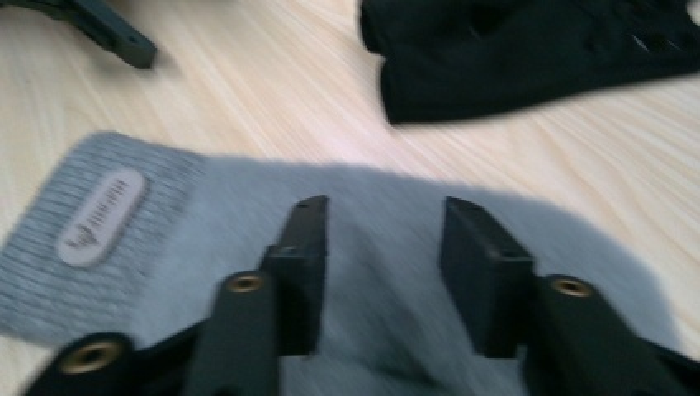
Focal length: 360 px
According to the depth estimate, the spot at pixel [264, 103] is 19.4cm from the camera.
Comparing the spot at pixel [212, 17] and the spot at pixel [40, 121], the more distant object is the spot at pixel [212, 17].
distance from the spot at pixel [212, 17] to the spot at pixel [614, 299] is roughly 26.6cm
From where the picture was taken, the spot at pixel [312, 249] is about 7.9cm away.
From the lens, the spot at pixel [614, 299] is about 13.9cm away.
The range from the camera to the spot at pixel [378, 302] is 14.1cm.
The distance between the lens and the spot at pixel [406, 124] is 18.3cm.
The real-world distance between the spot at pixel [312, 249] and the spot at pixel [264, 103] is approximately 13.6cm.
